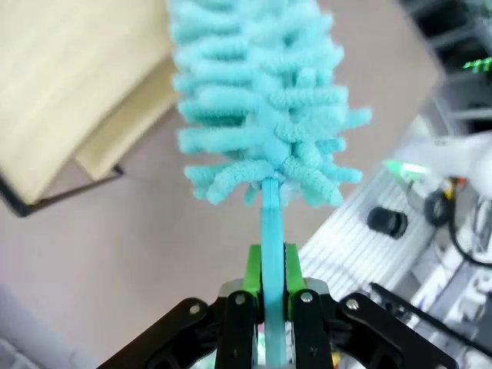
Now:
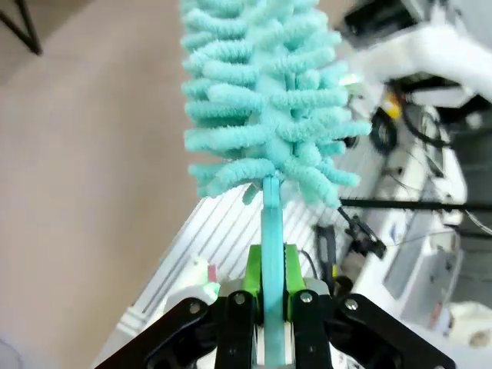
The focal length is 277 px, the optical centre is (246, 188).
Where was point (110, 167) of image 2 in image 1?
[188, 271]
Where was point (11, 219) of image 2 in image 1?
[107, 297]
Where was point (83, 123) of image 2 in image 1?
[167, 237]
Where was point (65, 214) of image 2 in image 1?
[152, 299]
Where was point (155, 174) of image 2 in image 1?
[223, 277]
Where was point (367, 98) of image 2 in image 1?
[428, 184]
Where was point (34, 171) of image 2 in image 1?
[127, 268]
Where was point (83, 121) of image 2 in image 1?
[166, 235]
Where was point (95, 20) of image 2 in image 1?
[171, 138]
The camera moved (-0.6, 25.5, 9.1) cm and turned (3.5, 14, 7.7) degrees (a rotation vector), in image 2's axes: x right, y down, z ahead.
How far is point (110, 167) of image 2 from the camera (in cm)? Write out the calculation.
Match in image 1: (188, 271)
Lens distortion: too large to triangulate
Depth ≈ 39.5 cm
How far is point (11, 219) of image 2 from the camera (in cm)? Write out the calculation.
Match in image 1: (107, 297)
Lens distortion: too large to triangulate
Depth ≈ 31.5 cm
